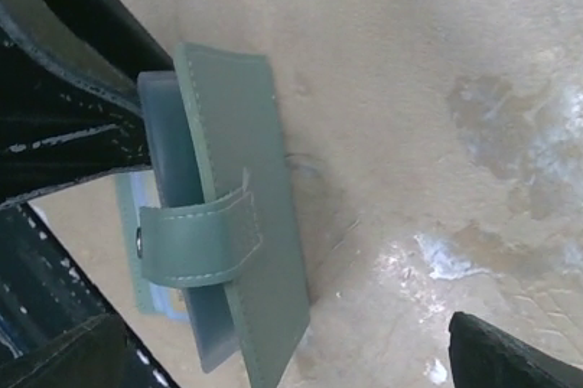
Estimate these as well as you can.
1. How wide is the strap located at <198, 245> from the gripper's point of view?
2.1 cm
2. Need the strap located at <198, 245>'s length.
3.5 cm
3. Find the distance between the strap located at <198, 245> and the camera.
14.8 cm
